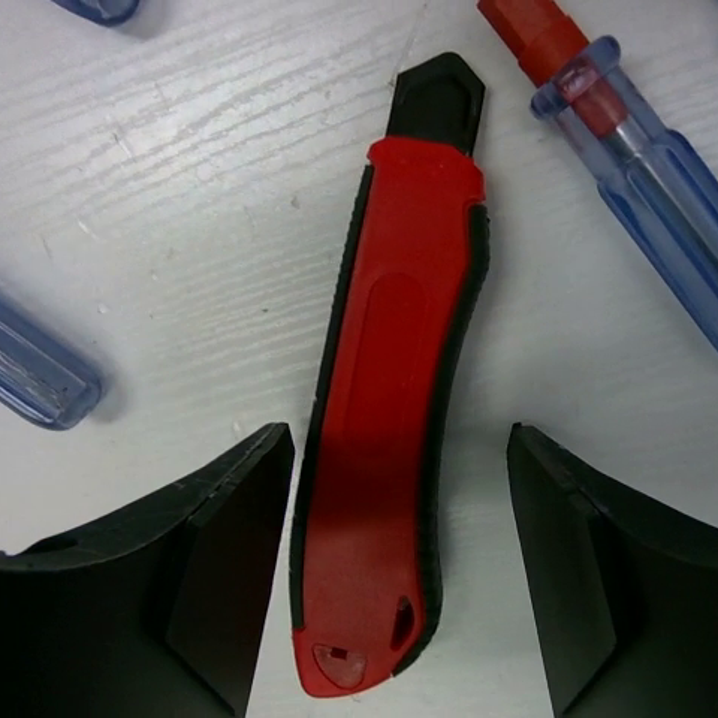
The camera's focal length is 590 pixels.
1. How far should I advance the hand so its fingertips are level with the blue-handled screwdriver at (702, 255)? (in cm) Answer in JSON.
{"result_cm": 1.3}
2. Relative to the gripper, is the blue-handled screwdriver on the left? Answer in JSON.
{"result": false}
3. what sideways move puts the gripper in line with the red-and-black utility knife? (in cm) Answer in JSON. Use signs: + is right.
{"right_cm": -0.2}
